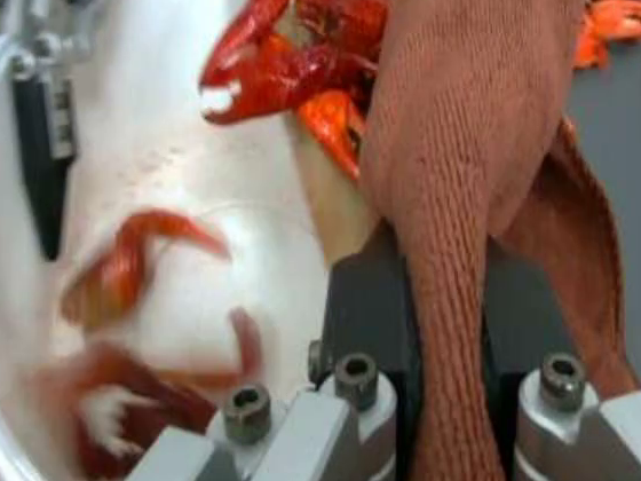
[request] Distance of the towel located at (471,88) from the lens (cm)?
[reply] 12.8
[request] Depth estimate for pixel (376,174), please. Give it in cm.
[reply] 13.5
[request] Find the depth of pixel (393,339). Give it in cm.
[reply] 10.1
